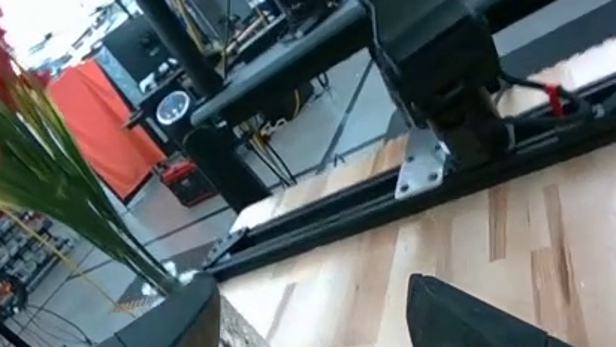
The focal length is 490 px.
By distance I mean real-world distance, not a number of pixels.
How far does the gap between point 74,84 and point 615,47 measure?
5.82 meters

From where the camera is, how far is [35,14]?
15.537 ft

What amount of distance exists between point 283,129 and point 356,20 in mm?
3571

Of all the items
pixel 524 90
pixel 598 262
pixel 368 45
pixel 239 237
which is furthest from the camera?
pixel 368 45

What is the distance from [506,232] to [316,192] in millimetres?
303

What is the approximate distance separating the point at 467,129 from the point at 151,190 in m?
5.42

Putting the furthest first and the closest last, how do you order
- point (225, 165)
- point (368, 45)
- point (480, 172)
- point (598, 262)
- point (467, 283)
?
point (225, 165)
point (368, 45)
point (480, 172)
point (467, 283)
point (598, 262)

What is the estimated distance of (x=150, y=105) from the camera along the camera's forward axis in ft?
12.89

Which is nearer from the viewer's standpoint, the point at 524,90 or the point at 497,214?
the point at 497,214

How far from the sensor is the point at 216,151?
146.4 centimetres

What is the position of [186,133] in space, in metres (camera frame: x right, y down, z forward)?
(-0.364, -0.117, 1.430)

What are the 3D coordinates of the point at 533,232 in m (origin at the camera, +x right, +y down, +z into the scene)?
(0.165, 0.044, 0.366)

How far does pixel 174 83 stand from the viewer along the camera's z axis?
12.827ft

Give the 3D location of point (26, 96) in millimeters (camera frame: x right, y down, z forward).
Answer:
(-168, -46, 279)

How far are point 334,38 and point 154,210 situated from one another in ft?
14.34

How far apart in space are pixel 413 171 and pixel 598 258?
20.2 cm

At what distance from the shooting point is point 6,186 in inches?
11.28

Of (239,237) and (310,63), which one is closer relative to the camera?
(239,237)

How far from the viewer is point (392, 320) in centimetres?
37.6

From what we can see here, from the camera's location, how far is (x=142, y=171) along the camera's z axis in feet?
18.85

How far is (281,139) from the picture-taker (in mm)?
4066

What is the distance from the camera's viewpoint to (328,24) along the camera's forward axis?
0.76 meters

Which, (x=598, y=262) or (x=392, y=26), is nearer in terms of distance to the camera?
(x=598, y=262)
